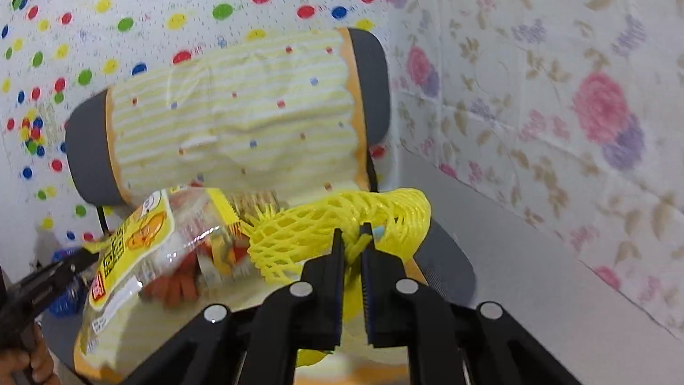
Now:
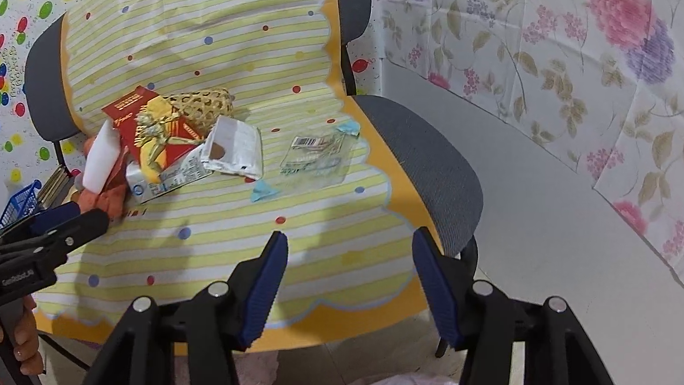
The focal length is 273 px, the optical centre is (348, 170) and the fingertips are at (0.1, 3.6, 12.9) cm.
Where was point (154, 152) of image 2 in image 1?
[223, 249]
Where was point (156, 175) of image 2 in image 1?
[228, 270]
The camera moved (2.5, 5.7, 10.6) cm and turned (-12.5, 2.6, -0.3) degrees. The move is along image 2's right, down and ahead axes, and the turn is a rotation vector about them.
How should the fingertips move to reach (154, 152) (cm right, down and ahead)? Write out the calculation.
Match in image 1: (223, 249)
Lens distortion: too large to triangulate
Depth by eye: about 25.2 cm
Right of the camera: about -22.1 cm
Down from the camera: about -2.1 cm
From the fingertips = (right, down, depth) - fingertips = (-22.1, -2.1, 25.2) - (0.1, 3.6, 12.9) = (-22.2, -5.7, 12.3) cm
Between the fingers? no
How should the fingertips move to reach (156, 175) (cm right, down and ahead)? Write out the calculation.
Match in image 1: (228, 270)
Lens distortion: too large to triangulate
Depth by eye: about 24.0 cm
Right of the camera: about -20.6 cm
Down from the camera: about 0.6 cm
From the fingertips = (right, down, depth) - fingertips = (-20.6, 0.6, 24.0) - (0.1, 3.6, 12.9) = (-20.7, -3.0, 11.1) cm
Between the fingers? no
